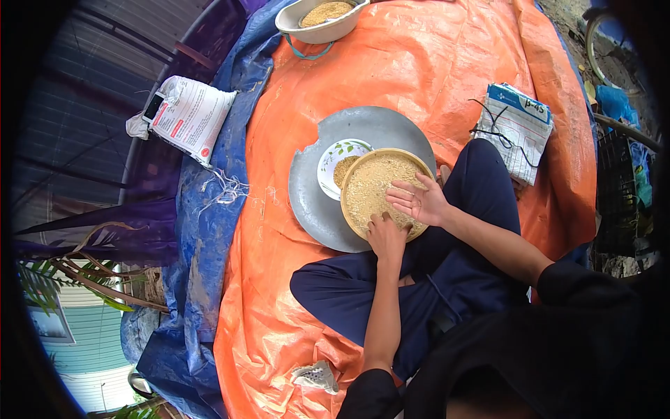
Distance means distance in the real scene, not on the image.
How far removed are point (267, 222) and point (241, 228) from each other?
18.6cm

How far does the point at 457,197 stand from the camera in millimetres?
458

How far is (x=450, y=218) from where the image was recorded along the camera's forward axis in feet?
1.40

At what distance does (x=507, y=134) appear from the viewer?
1.481 ft

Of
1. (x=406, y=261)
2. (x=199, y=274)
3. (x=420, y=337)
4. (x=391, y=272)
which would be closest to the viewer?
(x=420, y=337)

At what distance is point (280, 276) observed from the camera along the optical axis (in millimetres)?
717

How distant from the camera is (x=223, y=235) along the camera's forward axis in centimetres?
80.6

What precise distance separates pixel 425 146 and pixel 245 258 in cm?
82.4

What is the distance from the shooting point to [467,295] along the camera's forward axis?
0.35 meters

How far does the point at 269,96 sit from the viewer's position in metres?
0.90

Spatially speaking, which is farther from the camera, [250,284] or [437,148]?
[250,284]

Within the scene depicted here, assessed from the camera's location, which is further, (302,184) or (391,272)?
(302,184)

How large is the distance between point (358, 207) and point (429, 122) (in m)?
0.38

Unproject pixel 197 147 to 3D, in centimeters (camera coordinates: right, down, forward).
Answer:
(-71.9, -27.0, 85.8)

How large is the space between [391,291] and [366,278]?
0.11m

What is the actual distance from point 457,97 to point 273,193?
778 mm

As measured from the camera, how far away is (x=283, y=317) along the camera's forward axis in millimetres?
733

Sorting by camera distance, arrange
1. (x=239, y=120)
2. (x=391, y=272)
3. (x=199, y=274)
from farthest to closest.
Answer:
(x=239, y=120), (x=199, y=274), (x=391, y=272)

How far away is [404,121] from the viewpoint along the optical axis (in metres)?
0.64

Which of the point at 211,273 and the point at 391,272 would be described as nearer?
the point at 391,272

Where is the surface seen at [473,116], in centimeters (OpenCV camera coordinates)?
(45.3, -29.9, 60.2)

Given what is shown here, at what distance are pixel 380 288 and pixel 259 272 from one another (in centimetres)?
57.6

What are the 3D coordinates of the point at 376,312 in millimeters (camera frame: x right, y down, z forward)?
(74, 240, 419)
